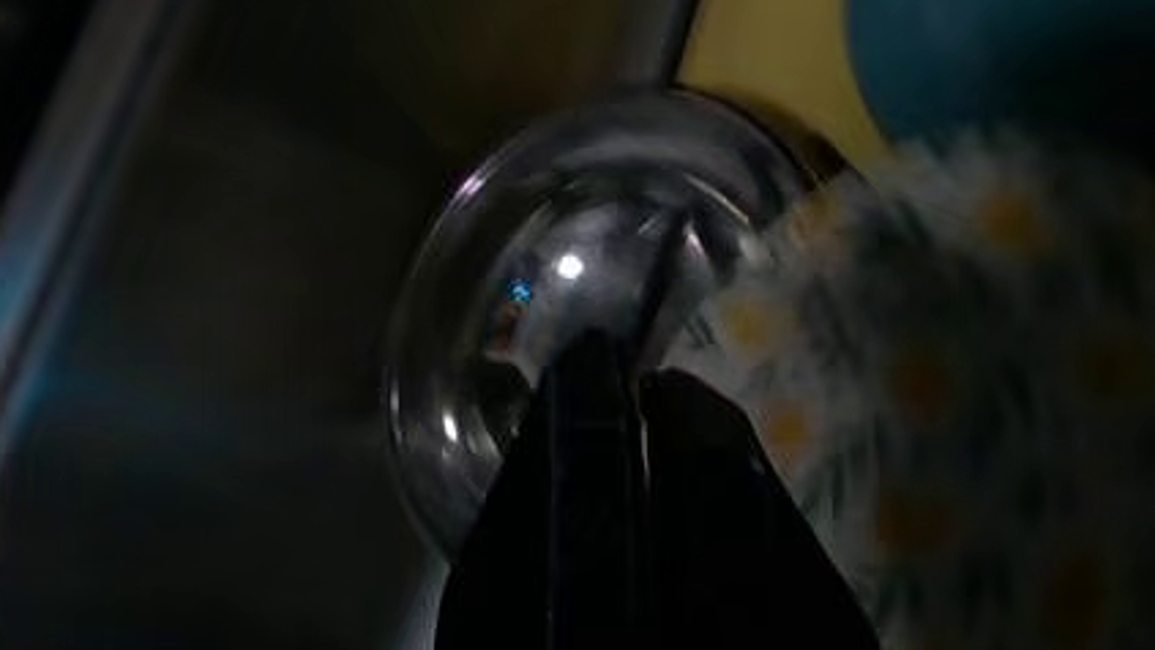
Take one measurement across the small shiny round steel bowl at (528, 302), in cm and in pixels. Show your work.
Actual span: about 16.3 cm
Edges: (393, 438), (727, 104)
Span in pixels = sqrt((727 - 393)^2 + (438 - 104)^2) = 472 px
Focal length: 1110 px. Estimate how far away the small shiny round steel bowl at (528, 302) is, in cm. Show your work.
Distance from the camera = focal length * actual span / span in pixels = 1110 * 16.3 / 472 = 38.3 cm
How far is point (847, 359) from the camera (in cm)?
20.9
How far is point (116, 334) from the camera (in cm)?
35.2
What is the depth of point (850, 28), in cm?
36.0
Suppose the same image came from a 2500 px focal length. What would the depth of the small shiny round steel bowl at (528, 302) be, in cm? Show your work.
Distance from the camera = focal length * actual span / span in pixels = 2500 * 16.3 / 472 = 86.3 cm
